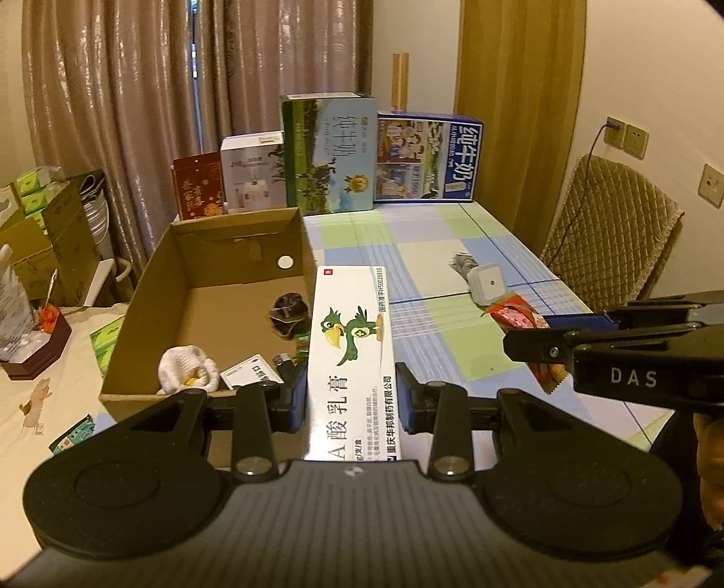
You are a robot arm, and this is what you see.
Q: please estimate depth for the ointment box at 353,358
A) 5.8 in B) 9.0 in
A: A) 5.8 in
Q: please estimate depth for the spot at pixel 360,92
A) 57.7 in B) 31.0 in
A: A) 57.7 in
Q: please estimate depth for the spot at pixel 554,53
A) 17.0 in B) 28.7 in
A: B) 28.7 in
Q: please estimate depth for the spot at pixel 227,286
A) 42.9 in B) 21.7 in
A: B) 21.7 in
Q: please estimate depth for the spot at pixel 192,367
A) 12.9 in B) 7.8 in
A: A) 12.9 in
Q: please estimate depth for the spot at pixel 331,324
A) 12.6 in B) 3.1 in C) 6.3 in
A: C) 6.3 in
